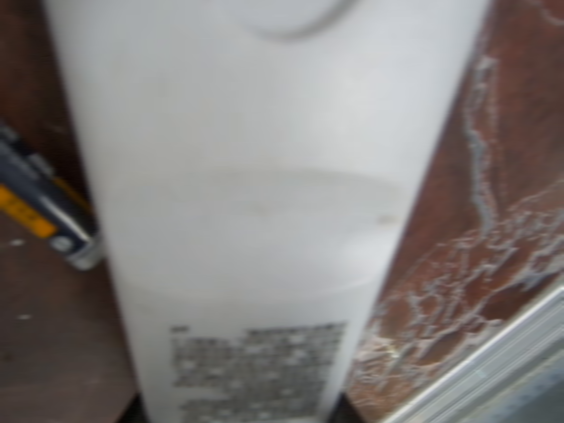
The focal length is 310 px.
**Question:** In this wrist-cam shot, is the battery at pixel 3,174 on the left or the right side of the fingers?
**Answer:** left

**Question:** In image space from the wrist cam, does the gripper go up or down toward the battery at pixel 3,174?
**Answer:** up

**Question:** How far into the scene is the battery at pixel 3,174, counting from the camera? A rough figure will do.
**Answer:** about 44 mm

